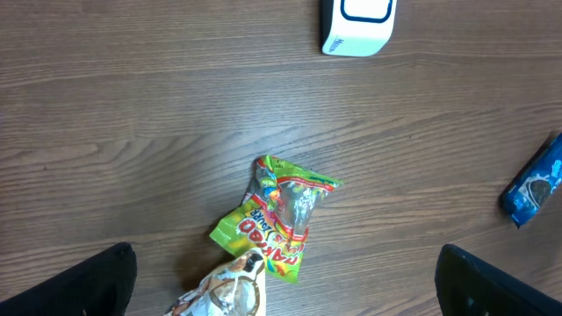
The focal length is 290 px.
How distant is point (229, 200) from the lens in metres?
0.399

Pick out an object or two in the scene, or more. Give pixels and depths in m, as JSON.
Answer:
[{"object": "white scanner", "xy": [359, 21], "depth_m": 0.374}, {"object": "Oreo pack", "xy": [534, 183], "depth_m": 0.470}, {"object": "green candy bag", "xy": [285, 211], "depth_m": 0.367}]

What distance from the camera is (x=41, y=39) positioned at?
36.2 cm

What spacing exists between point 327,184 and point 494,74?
38.3 centimetres

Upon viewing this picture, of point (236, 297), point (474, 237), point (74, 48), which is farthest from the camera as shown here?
point (474, 237)

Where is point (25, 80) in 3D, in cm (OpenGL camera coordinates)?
(-32.6, 9.9, -35.6)

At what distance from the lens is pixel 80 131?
0.366 meters

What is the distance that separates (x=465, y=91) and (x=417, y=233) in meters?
0.256

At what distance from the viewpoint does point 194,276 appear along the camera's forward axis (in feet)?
1.265

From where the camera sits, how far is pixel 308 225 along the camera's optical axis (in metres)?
0.420

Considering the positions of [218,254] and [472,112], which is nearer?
[218,254]

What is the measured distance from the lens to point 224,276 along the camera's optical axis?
337mm

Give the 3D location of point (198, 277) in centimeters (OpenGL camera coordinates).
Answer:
(-11.5, -16.2, -38.6)

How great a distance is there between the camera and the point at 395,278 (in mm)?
443

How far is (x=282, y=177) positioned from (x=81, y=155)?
262mm

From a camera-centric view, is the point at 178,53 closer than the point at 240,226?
No

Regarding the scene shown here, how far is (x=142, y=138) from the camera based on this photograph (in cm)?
38.0

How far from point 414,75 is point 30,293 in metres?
0.513
